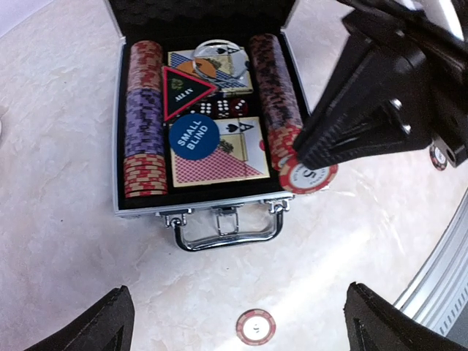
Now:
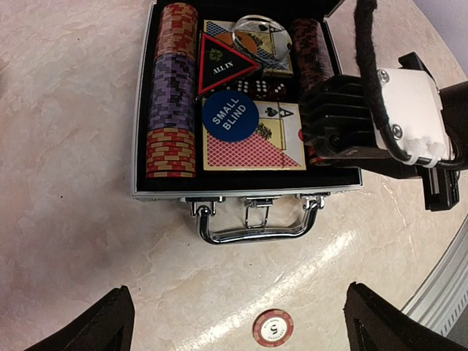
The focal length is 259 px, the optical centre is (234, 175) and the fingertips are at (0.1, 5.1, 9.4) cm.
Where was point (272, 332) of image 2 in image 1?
[255, 331]
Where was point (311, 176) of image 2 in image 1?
[274, 182]
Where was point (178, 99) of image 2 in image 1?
[145, 128]
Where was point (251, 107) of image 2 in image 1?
[212, 126]
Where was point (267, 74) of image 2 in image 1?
[228, 94]
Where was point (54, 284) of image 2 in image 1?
[60, 296]
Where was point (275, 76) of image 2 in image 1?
[236, 94]
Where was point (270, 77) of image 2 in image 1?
[232, 96]
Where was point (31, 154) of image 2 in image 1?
[34, 186]
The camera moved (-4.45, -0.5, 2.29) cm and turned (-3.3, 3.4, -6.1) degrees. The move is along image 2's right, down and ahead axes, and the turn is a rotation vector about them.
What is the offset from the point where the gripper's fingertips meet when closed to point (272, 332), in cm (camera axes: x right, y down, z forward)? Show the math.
In image 1: (255, 331)
Lens distortion: too large to triangulate
Depth ≈ 21.2 cm
Right of the camera ≈ 3.5 cm
Down from the camera ≈ 14.7 cm
From the fingertips = (right, down, depth) - fingertips = (3.5, 14.7, 21.2) - (0.1, 5.1, 9.4) = (3.4, 9.6, 11.8) cm
Is that point where the fingertips would close? no
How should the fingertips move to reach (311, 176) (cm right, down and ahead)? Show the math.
In image 1: (274, 182)
Lens distortion: small
Corrected for the turn = (274, 182) rotated by (3.3, -3.4, 6.1) degrees = (258, 170)
Parallax in x = 258 - 311 = -53 px
Pixels from centre = 258 - 234 = 24 px
Depth = (focal length × move right - pixels from centre × move ahead) / parallax = (259 × (-4.45) - 24 × 2.29) / (-53) = (-1152.55 - 54.96) / (-53) = -1207.51 / (-53) = 22.8 cm
Right of the camera ≈ 7.0 cm
Down from the camera ≈ 0.1 cm
From the fingertips = (right, down, depth) - fingertips = (7.0, 0.1, 22.8) - (0.1, 5.1, 9.4) = (6.9, -5.0, 13.4) cm
Is that point where the fingertips would close? no
